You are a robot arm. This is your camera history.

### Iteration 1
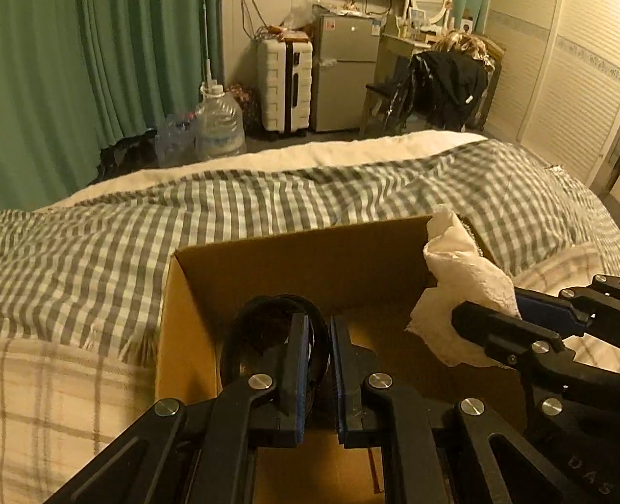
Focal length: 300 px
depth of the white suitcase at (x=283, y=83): 153 cm

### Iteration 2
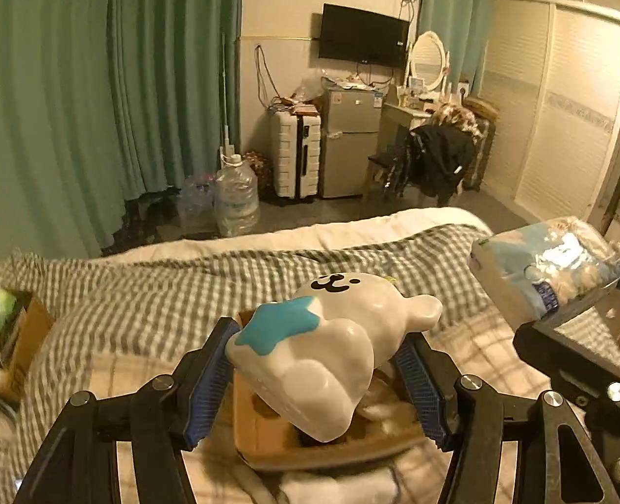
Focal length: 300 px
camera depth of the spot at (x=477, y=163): 236 cm
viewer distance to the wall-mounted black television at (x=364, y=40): 182 cm
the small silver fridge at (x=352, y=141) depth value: 195 cm
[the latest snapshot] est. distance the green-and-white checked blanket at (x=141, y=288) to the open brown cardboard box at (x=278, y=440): 33 cm
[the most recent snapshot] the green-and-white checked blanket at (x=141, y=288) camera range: 45 cm
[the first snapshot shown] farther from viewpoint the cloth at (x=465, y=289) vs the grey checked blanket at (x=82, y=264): The grey checked blanket
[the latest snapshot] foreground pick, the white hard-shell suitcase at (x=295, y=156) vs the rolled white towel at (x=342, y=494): The rolled white towel
